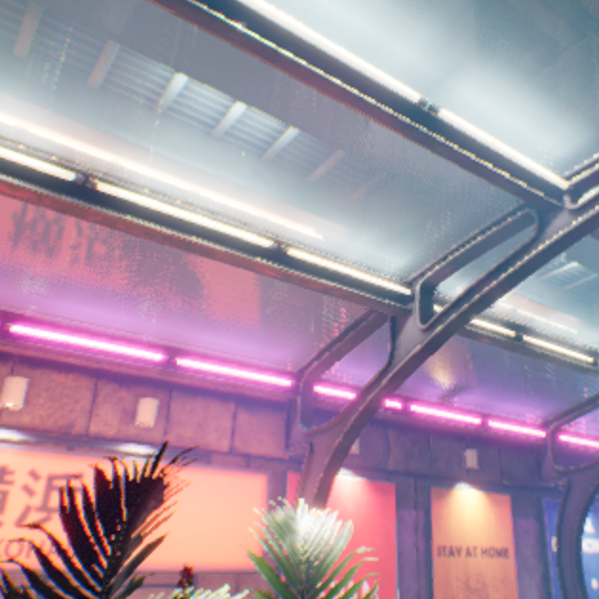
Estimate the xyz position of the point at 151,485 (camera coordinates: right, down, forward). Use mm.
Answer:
(-999, 1319, 4541)

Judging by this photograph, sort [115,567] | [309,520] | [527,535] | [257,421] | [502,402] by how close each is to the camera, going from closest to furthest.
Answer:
[115,567] → [309,520] → [257,421] → [527,535] → [502,402]

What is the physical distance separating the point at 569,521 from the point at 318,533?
33.7 feet

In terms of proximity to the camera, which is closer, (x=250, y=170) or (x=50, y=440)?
(x=50, y=440)

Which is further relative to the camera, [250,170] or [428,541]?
[250,170]

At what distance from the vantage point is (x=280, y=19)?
5076 mm

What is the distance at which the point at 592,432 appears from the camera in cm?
1717

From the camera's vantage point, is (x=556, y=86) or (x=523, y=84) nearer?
(x=556, y=86)

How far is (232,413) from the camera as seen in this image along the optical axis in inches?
454

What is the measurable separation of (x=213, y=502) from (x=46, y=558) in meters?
6.28

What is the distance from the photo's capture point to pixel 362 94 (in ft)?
18.8

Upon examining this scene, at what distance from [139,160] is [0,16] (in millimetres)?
4616

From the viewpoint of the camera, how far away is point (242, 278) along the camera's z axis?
38562mm

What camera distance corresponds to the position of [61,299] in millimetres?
10754

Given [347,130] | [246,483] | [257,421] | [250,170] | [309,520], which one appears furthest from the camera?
[250,170]

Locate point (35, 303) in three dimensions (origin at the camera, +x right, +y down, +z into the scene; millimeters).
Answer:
(-4078, 61, 10531)

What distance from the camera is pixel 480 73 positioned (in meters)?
16.3

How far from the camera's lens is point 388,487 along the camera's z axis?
41.3ft

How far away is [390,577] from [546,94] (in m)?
12.5

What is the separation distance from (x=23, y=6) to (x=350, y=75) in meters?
13.3

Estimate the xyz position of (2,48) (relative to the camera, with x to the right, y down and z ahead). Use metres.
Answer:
(-7.35, -6.41, 16.97)

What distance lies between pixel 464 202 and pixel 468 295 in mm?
10592

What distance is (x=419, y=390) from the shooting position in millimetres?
14136
